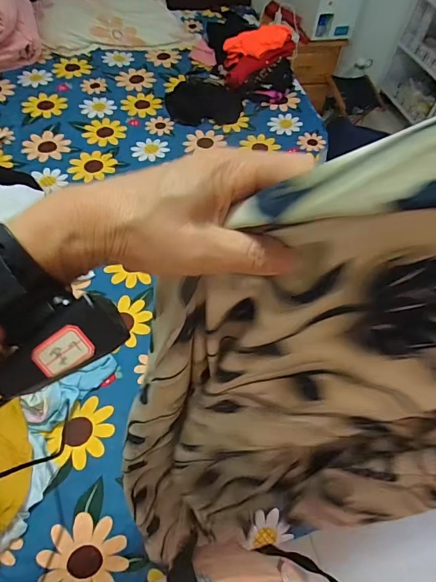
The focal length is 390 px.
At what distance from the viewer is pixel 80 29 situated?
180.7 centimetres

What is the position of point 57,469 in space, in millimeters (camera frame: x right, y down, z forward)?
(-332, 369, 803)

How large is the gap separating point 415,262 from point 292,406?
6.88 inches

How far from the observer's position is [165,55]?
6.068ft

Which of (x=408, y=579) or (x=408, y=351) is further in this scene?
(x=408, y=579)

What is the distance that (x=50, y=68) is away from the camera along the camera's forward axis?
1.69 m

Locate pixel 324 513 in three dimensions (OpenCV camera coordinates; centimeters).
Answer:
(14.9, 31.1, 54.4)

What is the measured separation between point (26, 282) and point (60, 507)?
766 mm

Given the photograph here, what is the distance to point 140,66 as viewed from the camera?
5.806 feet

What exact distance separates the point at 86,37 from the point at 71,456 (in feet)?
6.02

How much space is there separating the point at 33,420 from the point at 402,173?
2.864 ft

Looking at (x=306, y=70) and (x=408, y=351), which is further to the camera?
(x=306, y=70)

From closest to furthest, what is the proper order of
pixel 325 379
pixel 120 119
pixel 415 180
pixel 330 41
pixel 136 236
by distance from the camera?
pixel 415 180 → pixel 136 236 → pixel 325 379 → pixel 120 119 → pixel 330 41

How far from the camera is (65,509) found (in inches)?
30.46

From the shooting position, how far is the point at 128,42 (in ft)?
6.00

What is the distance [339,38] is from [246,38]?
928 mm

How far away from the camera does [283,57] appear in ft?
5.36

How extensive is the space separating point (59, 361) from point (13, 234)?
0.218ft

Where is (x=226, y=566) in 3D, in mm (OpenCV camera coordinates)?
(10, 320, 453)

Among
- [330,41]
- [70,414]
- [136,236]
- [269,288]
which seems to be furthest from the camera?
[330,41]

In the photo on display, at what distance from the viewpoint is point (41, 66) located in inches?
66.63

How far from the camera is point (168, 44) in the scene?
6.165 feet

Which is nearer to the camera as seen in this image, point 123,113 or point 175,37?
point 123,113
